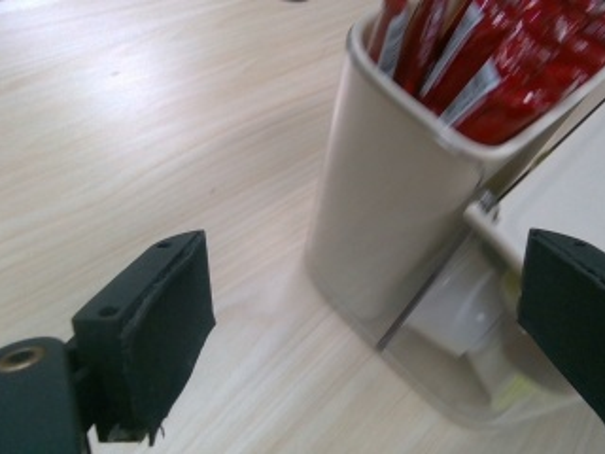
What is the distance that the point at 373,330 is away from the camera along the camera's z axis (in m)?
0.21

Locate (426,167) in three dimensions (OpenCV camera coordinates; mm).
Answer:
(38, -18, 125)

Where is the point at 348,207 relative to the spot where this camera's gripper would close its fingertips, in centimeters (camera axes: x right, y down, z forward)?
(0.4, -1.6, 5.8)

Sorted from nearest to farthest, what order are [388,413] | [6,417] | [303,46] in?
1. [6,417]
2. [388,413]
3. [303,46]

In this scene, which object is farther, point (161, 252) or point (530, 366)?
point (530, 366)

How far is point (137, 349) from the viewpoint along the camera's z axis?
0.07m

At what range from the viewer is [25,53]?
0.32 metres

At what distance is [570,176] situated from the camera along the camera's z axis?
138mm

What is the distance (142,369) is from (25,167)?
24.2 cm

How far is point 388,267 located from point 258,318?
83 millimetres

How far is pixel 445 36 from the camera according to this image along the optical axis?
0.15m

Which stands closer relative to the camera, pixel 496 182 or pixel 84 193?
pixel 496 182

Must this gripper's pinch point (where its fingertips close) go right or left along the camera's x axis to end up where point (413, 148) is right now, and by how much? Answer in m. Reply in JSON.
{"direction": "right", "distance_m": 0.018}

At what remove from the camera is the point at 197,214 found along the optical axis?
9.95 inches

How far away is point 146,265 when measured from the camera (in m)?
0.08

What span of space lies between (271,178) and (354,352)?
127 mm

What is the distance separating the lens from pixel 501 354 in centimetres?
17.7

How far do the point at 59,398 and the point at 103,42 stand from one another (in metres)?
0.36

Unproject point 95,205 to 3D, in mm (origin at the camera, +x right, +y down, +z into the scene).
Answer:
(-121, -13, 247)

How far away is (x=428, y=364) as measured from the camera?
0.694ft

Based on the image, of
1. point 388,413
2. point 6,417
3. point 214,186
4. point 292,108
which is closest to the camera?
point 6,417

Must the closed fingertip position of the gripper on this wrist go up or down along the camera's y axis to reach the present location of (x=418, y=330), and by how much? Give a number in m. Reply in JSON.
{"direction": "down", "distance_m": 0.039}

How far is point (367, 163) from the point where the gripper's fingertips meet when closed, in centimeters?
4.7

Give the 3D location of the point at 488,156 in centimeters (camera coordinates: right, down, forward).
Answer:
(5.2, -2.0, 11.2)

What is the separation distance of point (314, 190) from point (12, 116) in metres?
0.20

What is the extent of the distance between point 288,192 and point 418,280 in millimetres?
127

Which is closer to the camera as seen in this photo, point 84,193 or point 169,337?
point 169,337
